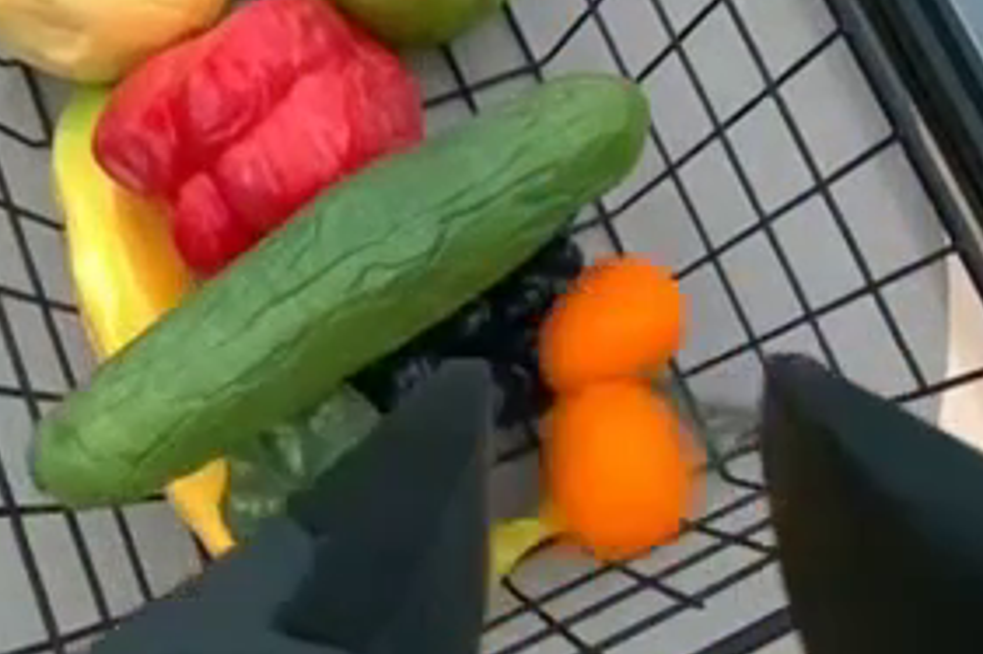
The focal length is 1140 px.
Seen from the camera, the red pepper lies at a depth of 0.27 metres.
To fit around the cucumber at (425,225), the fingers should spread 0.03 metres.
At full length, the cucumber at (425,225) measures close to 0.15 metres.
The cucumber at (425,225) has a depth from the camera of 0.24 metres.
